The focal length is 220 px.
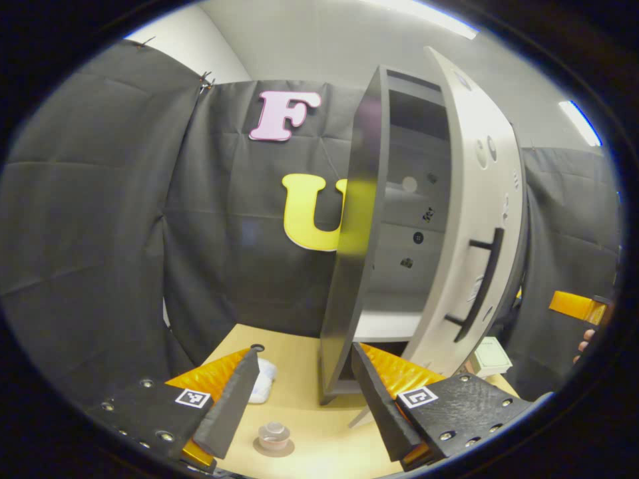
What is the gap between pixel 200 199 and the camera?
771 millimetres

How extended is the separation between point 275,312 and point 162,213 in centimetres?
70.9

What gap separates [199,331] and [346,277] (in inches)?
33.83

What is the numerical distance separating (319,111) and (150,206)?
2.841 ft

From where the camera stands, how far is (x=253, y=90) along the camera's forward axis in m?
0.775

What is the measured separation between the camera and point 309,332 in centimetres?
87.1

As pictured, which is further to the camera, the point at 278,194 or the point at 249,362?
the point at 278,194

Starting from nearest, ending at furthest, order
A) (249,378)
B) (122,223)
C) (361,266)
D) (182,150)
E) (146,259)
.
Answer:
(249,378) → (361,266) → (122,223) → (146,259) → (182,150)

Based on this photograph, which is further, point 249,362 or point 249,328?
point 249,328

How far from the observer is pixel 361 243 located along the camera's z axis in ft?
1.276

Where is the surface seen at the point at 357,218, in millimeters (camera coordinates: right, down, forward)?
(82, -52, 455)

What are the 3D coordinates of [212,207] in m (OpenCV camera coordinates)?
(-0.432, -0.152, 0.779)

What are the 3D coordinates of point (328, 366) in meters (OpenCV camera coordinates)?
(0.029, 0.365, 0.449)

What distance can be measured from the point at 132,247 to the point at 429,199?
43.73 inches

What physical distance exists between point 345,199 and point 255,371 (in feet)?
1.890

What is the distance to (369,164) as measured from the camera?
0.385 metres

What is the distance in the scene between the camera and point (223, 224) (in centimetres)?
79.1

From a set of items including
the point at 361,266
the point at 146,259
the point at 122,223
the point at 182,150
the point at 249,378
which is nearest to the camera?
the point at 249,378

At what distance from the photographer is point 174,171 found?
2.465 ft

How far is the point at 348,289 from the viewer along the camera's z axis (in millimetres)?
433

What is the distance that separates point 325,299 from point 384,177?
0.661m

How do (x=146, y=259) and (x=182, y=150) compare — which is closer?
(x=146, y=259)

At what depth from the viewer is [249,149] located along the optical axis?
78.2 centimetres
